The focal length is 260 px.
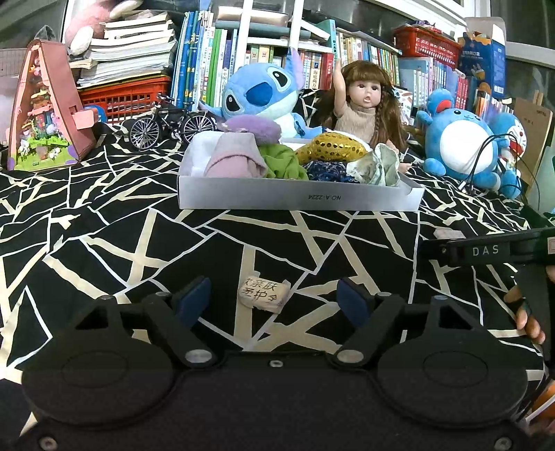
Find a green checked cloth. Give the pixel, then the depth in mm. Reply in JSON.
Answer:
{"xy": [376, 166], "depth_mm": 300}

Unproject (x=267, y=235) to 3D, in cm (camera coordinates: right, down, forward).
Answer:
(-0.8, 1.5, 22.8)

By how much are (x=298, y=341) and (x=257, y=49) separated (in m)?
0.577

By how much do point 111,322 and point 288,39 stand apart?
2.037 feet

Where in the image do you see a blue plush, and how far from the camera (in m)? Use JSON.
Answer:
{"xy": [260, 93], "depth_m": 0.407}

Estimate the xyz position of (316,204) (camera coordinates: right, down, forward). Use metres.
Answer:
(0.043, -0.015, 0.276)

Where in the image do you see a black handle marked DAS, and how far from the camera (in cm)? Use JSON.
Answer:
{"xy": [486, 250], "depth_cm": 16.5}

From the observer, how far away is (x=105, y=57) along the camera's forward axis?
0.365m

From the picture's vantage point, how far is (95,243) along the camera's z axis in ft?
0.591

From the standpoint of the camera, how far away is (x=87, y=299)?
12.8cm

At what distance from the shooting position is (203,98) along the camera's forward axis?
19.61 inches

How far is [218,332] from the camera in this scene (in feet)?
0.442

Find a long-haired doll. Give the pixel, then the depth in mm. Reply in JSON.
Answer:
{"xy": [361, 107], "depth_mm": 479}

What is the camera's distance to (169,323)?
74 mm

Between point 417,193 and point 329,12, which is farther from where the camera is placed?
point 329,12

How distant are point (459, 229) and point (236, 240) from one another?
29.1 cm

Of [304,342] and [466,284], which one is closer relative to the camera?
[304,342]

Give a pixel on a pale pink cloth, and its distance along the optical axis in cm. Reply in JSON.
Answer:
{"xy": [232, 161], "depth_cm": 24.9}

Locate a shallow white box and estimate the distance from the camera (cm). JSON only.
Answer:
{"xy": [298, 199], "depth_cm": 26.8}

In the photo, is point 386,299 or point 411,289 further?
point 411,289

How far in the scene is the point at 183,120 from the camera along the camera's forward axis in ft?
1.521

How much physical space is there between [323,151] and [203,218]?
0.180 meters

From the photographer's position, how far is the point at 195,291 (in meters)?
0.121
